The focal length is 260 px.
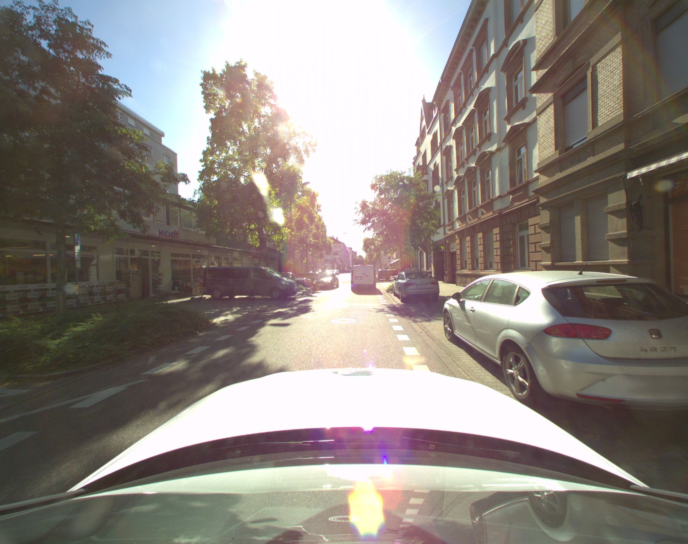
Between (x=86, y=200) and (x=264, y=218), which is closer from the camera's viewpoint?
(x=86, y=200)

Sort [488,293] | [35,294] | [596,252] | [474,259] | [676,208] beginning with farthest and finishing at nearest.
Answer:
[474,259] > [35,294] > [596,252] > [676,208] > [488,293]

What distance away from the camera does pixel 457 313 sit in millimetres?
4818

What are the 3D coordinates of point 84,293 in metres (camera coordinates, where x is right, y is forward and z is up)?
(-12.96, 12.61, -1.14)

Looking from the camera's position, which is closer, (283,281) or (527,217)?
(527,217)

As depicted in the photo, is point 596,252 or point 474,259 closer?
point 596,252

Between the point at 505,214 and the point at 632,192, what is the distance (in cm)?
637

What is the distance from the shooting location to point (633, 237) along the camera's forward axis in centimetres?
690

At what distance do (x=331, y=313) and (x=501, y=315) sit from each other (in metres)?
6.52

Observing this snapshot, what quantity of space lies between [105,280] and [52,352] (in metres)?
12.2

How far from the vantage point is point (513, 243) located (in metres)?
12.4

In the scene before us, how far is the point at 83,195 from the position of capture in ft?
19.6

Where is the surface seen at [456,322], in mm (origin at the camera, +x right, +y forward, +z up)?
(2109, 5047, -1014)

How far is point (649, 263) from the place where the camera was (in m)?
6.60

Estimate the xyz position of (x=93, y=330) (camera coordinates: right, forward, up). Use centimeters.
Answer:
(-545, 549, -126)

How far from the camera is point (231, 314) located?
993cm

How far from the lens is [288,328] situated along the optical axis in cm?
701

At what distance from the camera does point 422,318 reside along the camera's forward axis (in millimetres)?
8018

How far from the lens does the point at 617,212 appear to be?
717 cm

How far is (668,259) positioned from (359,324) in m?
8.00

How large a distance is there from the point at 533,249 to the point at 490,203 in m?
4.31

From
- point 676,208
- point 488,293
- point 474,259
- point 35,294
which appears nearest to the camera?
point 488,293

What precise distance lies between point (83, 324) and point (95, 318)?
1.17ft
